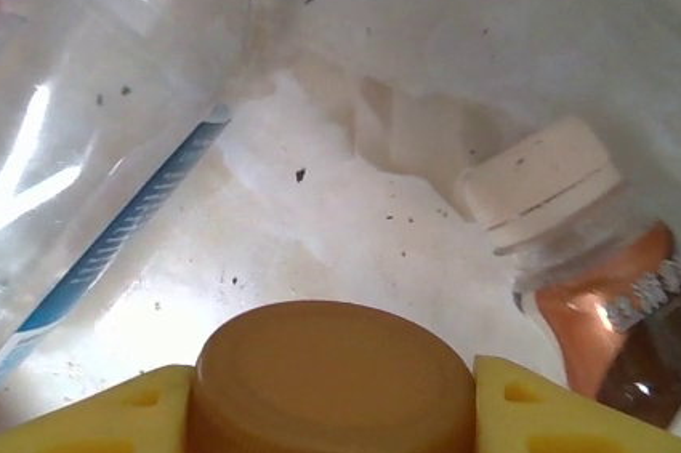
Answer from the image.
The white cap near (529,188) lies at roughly 13.1 cm from the camera.
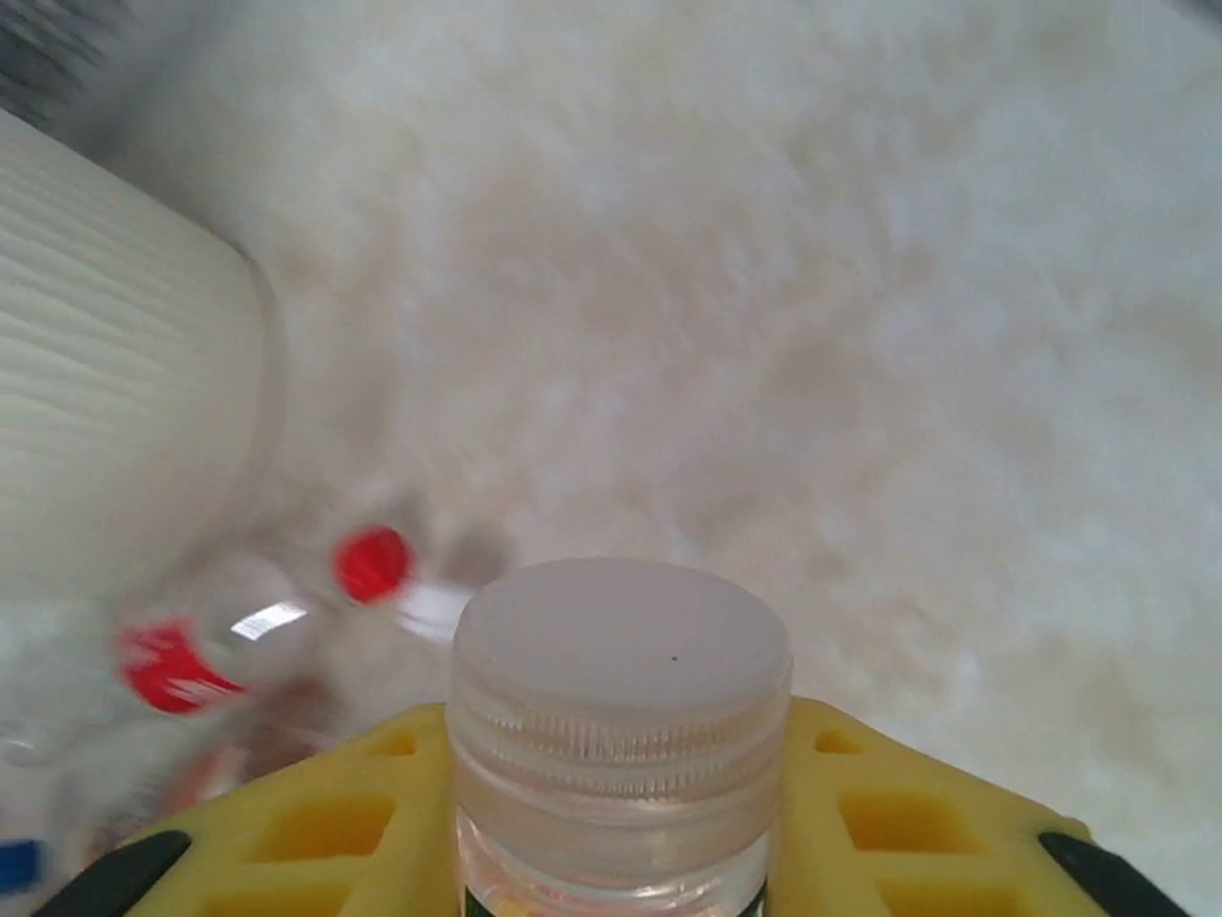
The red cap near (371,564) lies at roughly 29.3 cm from the camera.
